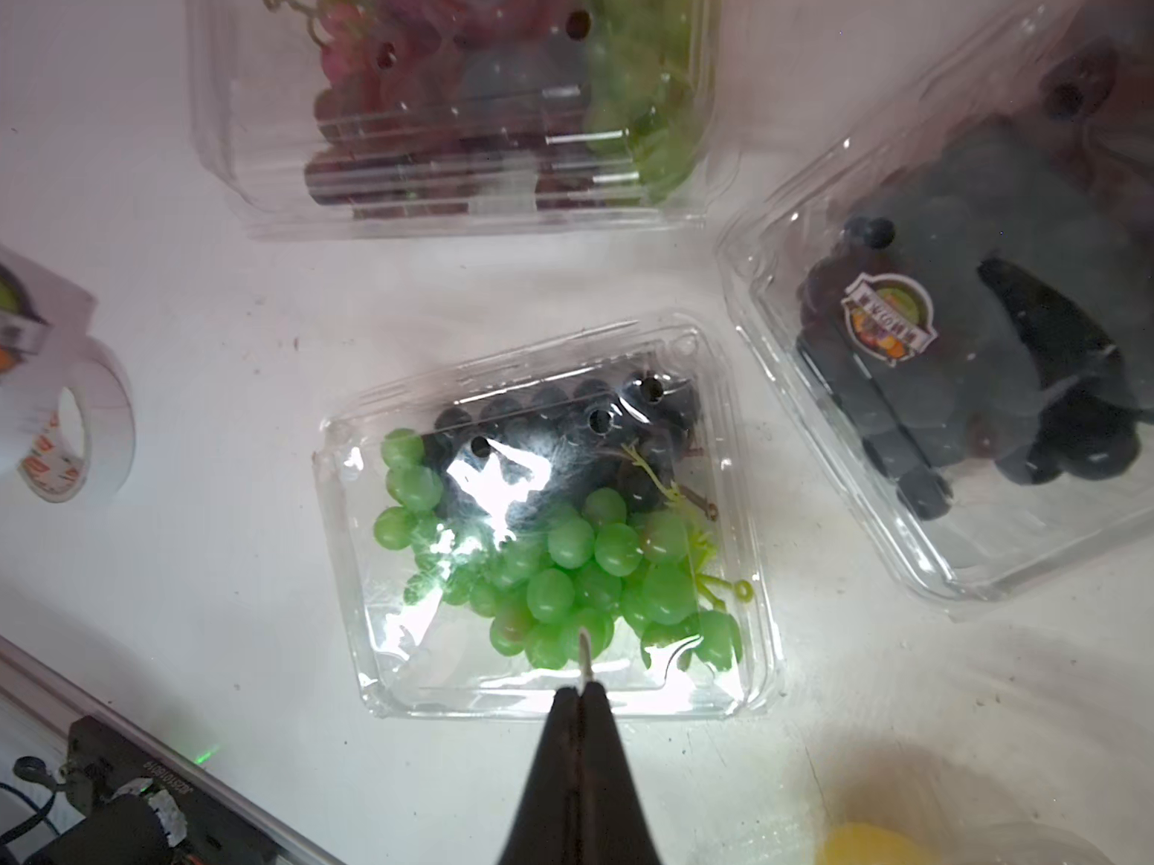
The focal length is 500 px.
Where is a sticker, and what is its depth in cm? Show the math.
Position in the image: (888, 311)
Endpoints: (856, 281), (925, 349)
Span in the image = √((925 − 856)² + (349 − 281)²) = 97 px
Physical span ≈ 2.5 cm
Distance from the camera = focal length × physical span / span in the image = 500 × 2.5 / 97 = 12.9 cm
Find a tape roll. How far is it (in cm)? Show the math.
Position in the image: (85, 473)
Endpoints: (56, 503), (119, 381)
Span in the image = √((119 − 56)² + (503 − 381)²) = 137 px
Physical span ≈ 8.9 cm
Distance from the camera = focal length × physical span / span in the image = 500 × 8.9 / 137 = 32.5 cm
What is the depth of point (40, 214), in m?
0.353
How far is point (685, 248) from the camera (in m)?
0.220
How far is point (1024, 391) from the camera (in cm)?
13.2
